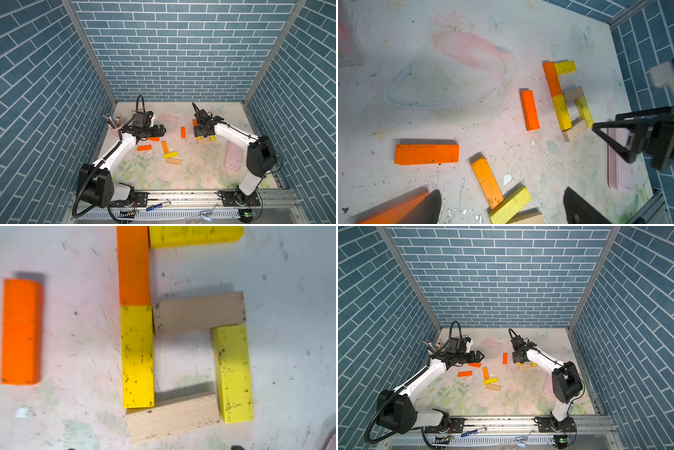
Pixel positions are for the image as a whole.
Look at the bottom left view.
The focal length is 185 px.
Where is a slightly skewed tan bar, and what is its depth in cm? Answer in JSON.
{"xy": [171, 418], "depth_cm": 17.6}
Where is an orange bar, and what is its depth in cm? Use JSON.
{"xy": [132, 254], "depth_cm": 17.0}
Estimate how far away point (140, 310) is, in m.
0.172
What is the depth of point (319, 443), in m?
0.203
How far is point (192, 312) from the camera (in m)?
0.175
